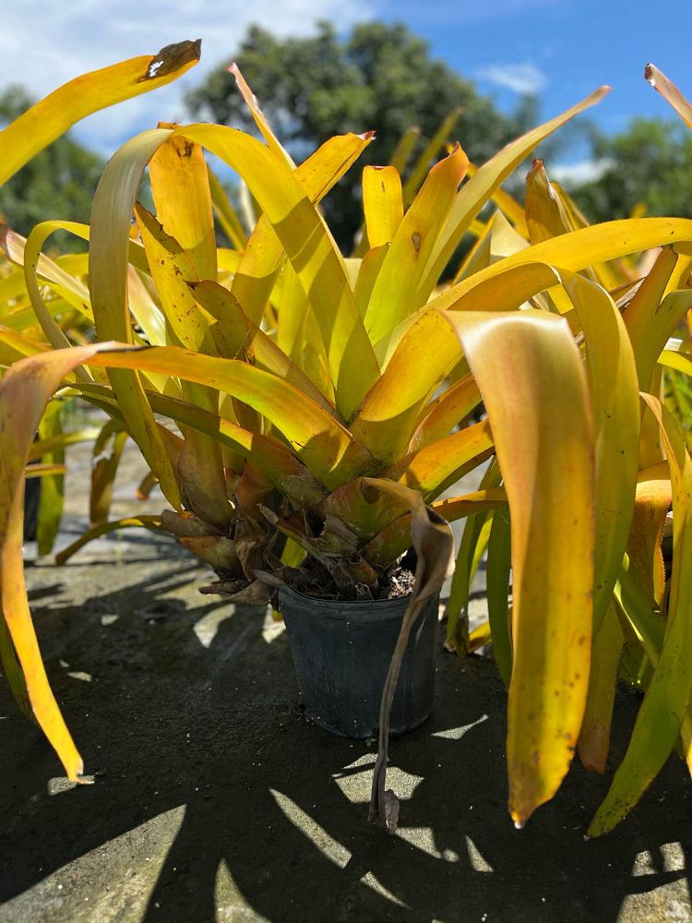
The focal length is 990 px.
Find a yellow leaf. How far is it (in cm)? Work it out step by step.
Location: (539, 533)
Endpoints: (530, 312), (553, 792)
Size in the image = √((553 - 530)² + (792 - 312)²) = 481 px
Real size ≈ 51.9 cm
Depth = focal length × real size / size in the image = 990 × 51.9 / 481 = 106.8 cm
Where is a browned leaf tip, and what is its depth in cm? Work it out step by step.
Location: (173, 58)
Endpoints: (141, 77), (201, 42)
Size in the image = √((201 - 141)² + (77 - 42)²) = 69 px
Real size ≈ 10.0 cm
Depth = focal length × real size / size in the image = 990 × 10.0 / 69 = 143.5 cm
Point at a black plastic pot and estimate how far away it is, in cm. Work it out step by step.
Location: (360, 661)
Endpoints: (279, 604), (432, 707)
Size in the image = √((432 - 279)² + (707 - 604)²) = 184 px
Real size ≈ 29.5 cm
Depth = focal length × real size / size in the image = 990 × 29.5 / 184 = 158.7 cm
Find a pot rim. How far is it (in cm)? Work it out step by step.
Location: (347, 605)
Endpoints: (279, 600), (437, 598)
Size in the image = √((437 - 279)² + (600 - 598)²) = 158 px
Real size ≈ 24.1 cm
Depth = focal length × real size / size in the image = 990 × 24.1 / 158 = 151.0 cm
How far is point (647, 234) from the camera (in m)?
1.308
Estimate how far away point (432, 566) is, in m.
1.131
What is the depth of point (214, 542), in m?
1.520
